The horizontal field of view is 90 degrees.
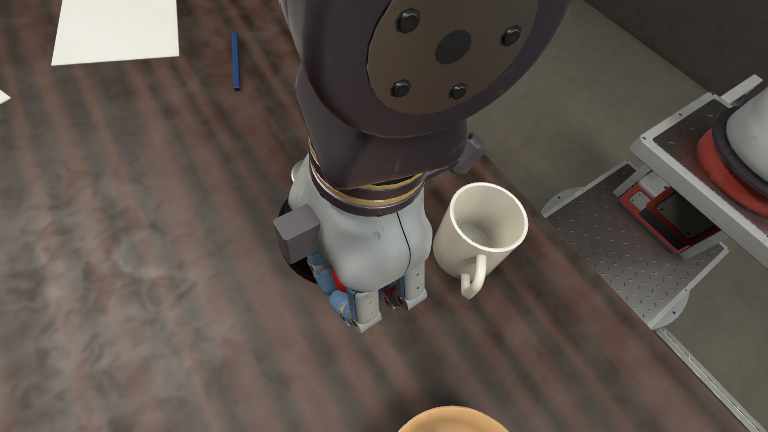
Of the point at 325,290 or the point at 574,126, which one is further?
the point at 574,126

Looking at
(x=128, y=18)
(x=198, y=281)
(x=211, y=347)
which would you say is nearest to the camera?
(x=211, y=347)

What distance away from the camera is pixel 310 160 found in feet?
0.604

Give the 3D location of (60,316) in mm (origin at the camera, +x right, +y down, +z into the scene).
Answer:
(-346, 108, 412)

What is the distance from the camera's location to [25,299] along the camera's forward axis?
41.6cm

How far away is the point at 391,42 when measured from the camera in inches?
3.53

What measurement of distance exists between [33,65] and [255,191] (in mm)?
412

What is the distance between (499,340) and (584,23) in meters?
2.393

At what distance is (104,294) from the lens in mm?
429

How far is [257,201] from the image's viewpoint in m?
0.512

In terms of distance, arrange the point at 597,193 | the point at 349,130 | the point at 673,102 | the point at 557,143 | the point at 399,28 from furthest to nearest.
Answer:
the point at 673,102 > the point at 557,143 > the point at 597,193 > the point at 349,130 > the point at 399,28

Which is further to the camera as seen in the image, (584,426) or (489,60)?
(584,426)

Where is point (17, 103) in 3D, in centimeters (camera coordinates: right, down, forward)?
(-51.8, -15.9, 54.4)

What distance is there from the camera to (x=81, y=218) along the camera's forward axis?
470mm

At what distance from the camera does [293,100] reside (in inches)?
24.09

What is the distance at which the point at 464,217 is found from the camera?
51.3 cm

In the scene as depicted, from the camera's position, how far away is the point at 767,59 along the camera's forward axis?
1.792m

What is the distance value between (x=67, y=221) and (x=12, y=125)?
189mm

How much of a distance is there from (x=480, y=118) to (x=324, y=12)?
68.61 inches

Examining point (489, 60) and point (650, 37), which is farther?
point (650, 37)

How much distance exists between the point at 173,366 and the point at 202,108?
37.0cm

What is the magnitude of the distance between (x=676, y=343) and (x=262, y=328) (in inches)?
54.61

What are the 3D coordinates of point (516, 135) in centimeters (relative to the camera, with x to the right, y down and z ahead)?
(58.3, -35.4, 169.3)
